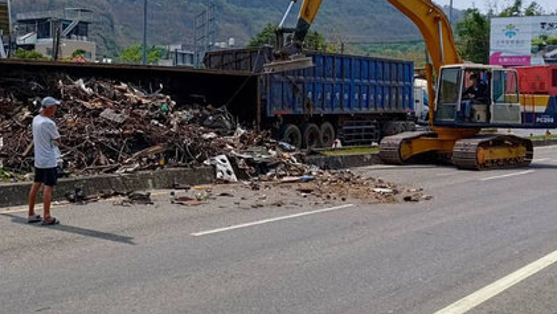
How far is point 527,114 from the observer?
84.5 feet

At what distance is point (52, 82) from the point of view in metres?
17.4

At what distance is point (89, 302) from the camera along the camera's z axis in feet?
21.1

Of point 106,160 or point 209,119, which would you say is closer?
point 106,160

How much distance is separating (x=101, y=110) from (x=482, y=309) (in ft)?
37.5

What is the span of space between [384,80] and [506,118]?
686 cm

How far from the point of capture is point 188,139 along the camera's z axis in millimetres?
16803

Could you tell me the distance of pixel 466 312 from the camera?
6756 millimetres

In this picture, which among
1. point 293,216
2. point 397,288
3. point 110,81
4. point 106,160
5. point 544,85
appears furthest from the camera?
point 544,85

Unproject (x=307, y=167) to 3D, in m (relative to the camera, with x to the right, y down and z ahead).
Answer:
(0.62, 0.23, 17.55)

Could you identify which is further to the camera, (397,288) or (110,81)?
(110,81)

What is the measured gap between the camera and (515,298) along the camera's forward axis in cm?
731

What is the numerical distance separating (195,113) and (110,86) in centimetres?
242

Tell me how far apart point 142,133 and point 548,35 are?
185 ft

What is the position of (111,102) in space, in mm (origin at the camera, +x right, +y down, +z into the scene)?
(-3705, -1200, 17031)

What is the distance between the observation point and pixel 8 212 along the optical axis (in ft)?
37.6

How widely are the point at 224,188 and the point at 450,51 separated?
397 inches

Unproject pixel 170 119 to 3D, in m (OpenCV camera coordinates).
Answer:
(-2.48, -0.84, 17.65)

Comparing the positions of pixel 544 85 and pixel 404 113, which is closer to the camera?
pixel 404 113

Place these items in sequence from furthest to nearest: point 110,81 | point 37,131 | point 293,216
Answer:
point 110,81
point 293,216
point 37,131

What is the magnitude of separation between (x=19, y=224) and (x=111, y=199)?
3019 mm

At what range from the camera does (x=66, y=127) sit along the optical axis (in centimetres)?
1557

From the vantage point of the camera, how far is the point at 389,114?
2928cm
